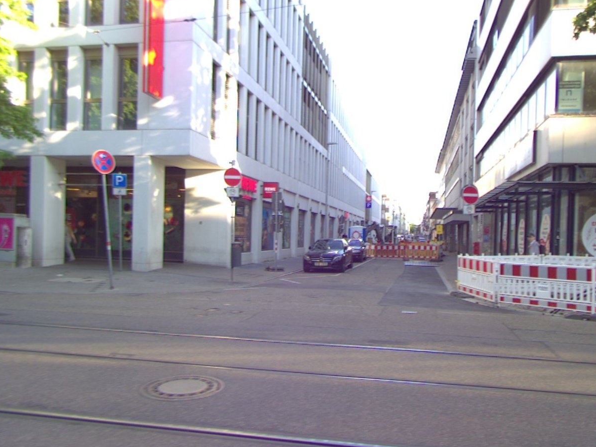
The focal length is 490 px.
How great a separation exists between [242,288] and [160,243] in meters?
8.24

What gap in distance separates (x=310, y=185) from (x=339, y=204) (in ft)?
46.8

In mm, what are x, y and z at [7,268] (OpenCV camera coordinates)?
(-9515, 1443, 16701)

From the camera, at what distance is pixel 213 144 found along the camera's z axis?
18.8m

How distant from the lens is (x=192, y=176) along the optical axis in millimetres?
20305

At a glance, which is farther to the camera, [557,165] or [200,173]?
[200,173]

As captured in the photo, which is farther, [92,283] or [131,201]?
[131,201]

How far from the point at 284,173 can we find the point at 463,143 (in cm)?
1956

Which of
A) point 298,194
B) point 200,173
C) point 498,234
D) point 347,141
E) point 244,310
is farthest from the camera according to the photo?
point 347,141

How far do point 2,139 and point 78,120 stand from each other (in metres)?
2.92

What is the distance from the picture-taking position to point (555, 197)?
14572 mm

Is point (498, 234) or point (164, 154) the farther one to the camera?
point (498, 234)

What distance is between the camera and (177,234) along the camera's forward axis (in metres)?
20.8

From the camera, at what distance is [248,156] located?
74.5ft

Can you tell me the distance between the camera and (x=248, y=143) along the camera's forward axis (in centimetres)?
2273

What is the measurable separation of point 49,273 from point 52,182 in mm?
4206

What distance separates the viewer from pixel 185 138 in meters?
16.6

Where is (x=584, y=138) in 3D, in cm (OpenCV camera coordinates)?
(841, -239, 1402)

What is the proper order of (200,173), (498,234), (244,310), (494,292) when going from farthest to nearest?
(498,234), (200,173), (494,292), (244,310)

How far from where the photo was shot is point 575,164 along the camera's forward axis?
1444cm

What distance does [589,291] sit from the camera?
11.4 meters

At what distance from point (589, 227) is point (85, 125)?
677 inches

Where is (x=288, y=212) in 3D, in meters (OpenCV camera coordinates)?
(-0.58, -0.63, 31.15)
